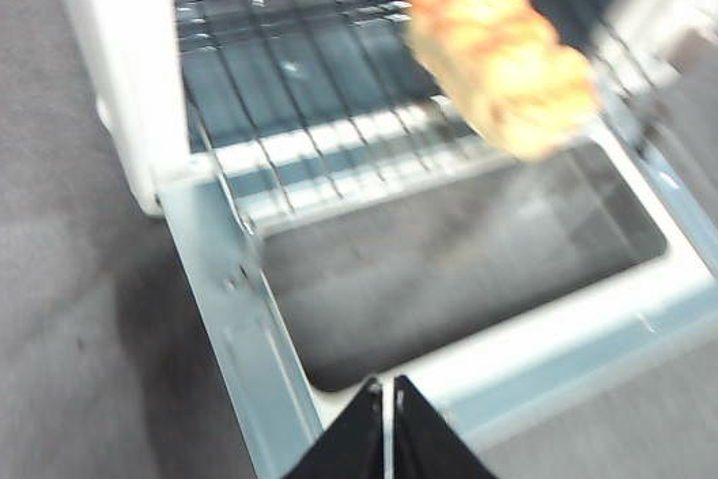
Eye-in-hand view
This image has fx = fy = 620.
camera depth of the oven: 359 mm
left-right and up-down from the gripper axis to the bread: 59 mm to the right, 42 mm up
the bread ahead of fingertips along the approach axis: 174 mm
